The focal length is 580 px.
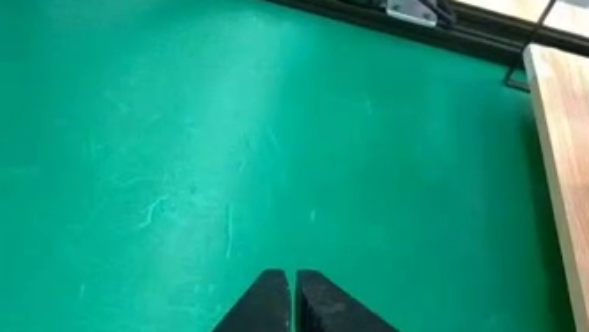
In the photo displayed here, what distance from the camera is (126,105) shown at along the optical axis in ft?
1.41

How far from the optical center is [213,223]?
0.37 m

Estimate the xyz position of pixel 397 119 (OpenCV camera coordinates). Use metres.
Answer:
(0.084, -0.038, 0.492)

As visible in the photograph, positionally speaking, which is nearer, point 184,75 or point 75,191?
point 75,191

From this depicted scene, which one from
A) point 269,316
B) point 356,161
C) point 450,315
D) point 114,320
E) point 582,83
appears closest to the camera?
point 269,316

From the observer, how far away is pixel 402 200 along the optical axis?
1.390 ft

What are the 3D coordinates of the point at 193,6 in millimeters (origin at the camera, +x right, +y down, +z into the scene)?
(-96, -151, 548)

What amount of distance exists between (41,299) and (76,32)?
263 millimetres

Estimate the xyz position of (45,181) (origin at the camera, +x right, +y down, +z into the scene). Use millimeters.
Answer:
(-163, 10, 362)

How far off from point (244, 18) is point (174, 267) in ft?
0.96

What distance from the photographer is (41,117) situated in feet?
1.32

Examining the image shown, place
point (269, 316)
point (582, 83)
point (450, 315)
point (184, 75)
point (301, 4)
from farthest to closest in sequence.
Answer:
point (301, 4)
point (582, 83)
point (184, 75)
point (450, 315)
point (269, 316)

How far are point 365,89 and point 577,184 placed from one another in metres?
0.19

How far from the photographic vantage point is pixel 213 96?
461 mm

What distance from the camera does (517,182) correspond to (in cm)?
46.6

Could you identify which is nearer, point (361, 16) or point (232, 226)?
point (232, 226)

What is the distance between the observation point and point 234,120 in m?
0.45

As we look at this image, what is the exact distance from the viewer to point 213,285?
1.100 feet

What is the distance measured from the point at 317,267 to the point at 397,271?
0.05m

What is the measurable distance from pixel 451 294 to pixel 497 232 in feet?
0.24

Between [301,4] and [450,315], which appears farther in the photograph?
[301,4]

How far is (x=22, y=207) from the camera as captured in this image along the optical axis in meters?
0.34

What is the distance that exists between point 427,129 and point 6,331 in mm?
350
